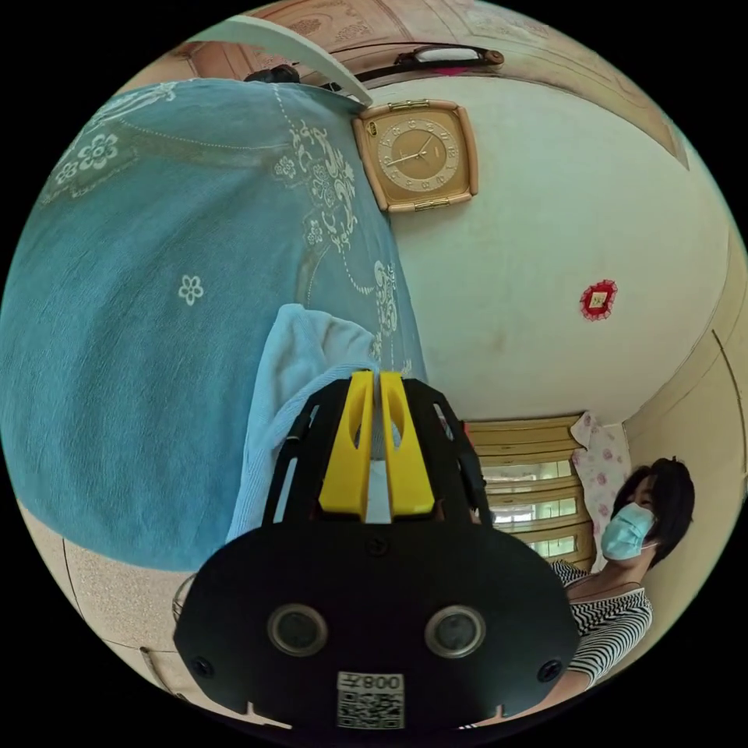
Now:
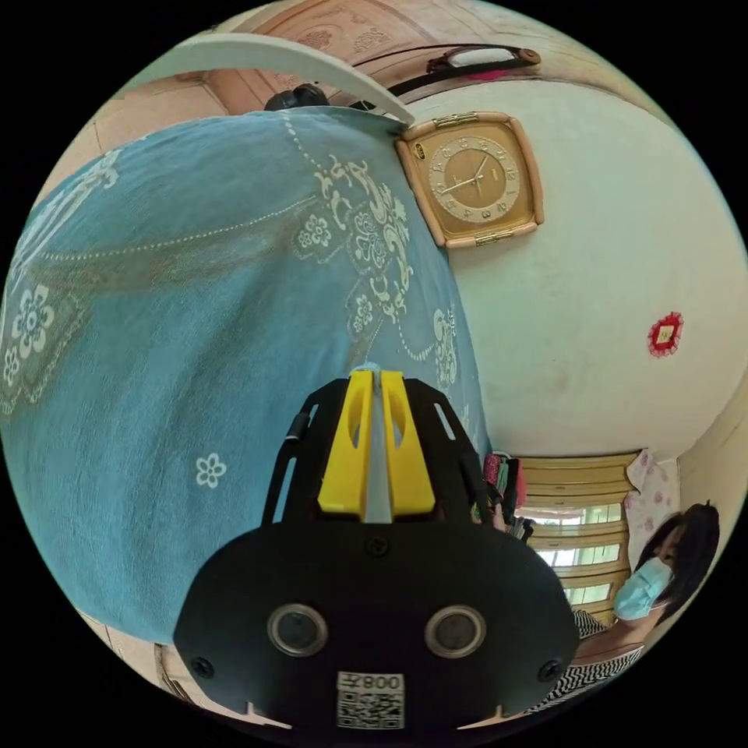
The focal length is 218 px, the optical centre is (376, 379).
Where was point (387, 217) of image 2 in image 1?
[338, 174]
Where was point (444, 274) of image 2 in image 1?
[385, 234]
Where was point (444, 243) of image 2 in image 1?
[386, 208]
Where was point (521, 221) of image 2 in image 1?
[457, 192]
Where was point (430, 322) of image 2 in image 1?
[371, 268]
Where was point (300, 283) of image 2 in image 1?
[273, 194]
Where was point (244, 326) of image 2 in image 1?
[235, 203]
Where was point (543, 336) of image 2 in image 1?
[478, 298]
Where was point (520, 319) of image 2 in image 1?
[456, 282]
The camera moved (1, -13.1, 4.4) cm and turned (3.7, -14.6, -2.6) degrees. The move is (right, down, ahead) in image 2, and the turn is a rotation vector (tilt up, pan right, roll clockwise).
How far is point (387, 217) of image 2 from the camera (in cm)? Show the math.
Same point in image 1: (338, 174)
Lens distortion: too large to triangulate
Depth ≈ 35.3 cm
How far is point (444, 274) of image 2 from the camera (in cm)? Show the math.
Same point in image 1: (385, 234)
Lens distortion: too large to triangulate
Depth ≈ 65.7 cm
